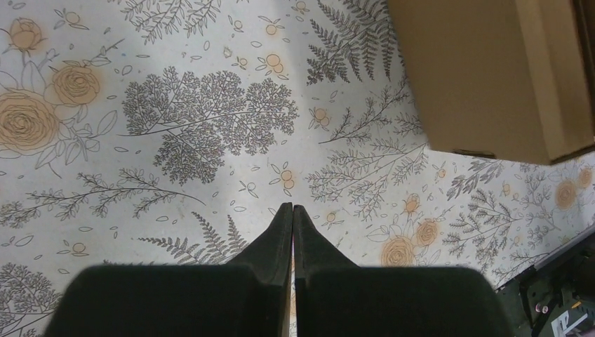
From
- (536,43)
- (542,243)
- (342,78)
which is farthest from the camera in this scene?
(542,243)

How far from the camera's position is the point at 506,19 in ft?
0.529

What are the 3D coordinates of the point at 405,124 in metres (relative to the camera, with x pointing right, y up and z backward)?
(0.105, 0.046, -0.295)

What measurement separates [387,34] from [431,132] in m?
0.101

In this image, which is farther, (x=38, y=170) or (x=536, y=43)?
(x=38, y=170)

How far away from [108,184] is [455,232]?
0.335 metres

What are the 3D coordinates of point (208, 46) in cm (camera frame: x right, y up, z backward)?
(-7.0, 9.6, -23.0)

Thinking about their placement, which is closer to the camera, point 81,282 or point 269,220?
point 81,282

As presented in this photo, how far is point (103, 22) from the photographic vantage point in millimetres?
207

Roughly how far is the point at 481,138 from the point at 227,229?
0.682ft

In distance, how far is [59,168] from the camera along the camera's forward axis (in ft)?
0.680

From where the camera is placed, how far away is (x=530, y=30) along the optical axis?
15.5 centimetres

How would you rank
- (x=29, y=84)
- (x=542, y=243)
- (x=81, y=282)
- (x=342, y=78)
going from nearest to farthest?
1. (x=81, y=282)
2. (x=29, y=84)
3. (x=342, y=78)
4. (x=542, y=243)

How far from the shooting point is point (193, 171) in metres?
0.236

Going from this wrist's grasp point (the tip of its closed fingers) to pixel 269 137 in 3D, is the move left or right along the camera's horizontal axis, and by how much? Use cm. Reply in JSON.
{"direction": "left", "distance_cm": 2.2}

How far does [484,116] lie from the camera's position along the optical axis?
8.15 inches

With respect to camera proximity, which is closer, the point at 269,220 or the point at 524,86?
the point at 524,86

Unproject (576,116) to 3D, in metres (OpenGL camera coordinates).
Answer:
(0.151, 0.030, -0.162)

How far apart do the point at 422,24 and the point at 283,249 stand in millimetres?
226

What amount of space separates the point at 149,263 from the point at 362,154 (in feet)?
0.663

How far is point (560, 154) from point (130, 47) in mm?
282

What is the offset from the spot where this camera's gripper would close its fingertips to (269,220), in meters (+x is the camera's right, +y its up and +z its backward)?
(-0.024, -0.023, -0.111)

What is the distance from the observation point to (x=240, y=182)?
24.9cm

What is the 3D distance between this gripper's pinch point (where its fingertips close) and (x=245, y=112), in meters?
0.123

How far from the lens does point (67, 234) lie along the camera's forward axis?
213mm

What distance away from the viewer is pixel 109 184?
0.218 m

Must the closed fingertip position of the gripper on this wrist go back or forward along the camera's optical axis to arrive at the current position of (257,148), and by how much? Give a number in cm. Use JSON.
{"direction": "forward", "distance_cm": 10.1}
